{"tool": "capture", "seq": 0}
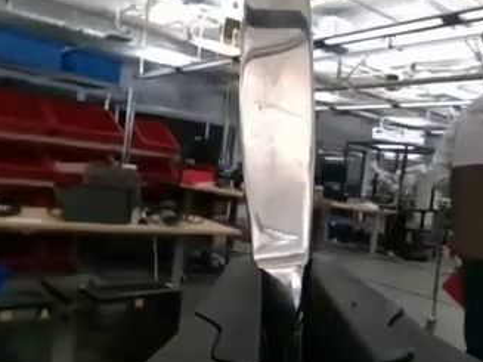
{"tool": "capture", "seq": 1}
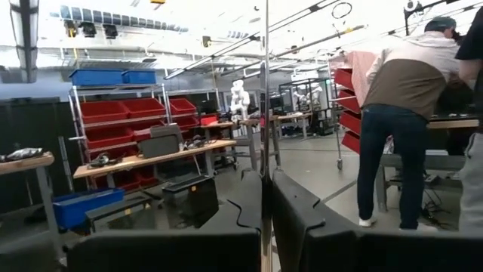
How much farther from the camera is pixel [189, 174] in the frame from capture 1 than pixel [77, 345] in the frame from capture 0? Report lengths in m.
1.00 m.
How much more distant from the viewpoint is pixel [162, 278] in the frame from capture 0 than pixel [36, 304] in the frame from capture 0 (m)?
1.36 m.
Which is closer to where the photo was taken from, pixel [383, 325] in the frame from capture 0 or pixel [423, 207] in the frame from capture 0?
Pixel [383, 325] in the frame from capture 0.
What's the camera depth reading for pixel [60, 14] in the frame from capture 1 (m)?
3.19 m.
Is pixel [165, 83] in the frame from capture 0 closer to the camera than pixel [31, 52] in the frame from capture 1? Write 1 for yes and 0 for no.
0
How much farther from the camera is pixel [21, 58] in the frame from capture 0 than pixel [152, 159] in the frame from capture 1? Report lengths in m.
0.68 m.
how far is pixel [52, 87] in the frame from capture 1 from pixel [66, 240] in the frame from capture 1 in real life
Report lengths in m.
2.97 m.
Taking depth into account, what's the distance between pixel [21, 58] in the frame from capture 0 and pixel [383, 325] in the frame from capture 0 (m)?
3.73 m.
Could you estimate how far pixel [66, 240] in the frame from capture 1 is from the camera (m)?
2.11 m.
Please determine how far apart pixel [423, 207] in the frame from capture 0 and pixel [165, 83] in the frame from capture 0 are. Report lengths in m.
3.61 m.
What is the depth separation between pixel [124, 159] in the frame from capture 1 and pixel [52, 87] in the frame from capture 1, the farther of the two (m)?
1.09 m.
